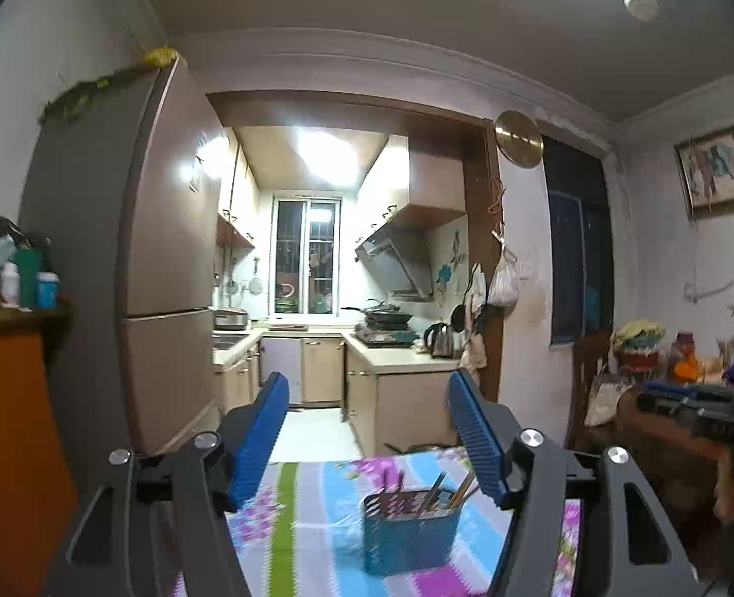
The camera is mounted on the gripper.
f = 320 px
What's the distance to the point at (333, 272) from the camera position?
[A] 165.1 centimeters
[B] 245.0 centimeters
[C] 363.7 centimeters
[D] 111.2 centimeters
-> C
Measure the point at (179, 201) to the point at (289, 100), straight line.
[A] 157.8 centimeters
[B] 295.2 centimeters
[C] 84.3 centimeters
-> C
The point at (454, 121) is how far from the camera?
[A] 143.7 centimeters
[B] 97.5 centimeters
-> A
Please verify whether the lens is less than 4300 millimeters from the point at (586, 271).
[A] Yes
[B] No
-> A
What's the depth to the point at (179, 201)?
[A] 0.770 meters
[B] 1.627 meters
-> A
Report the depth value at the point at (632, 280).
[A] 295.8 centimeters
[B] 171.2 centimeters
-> B
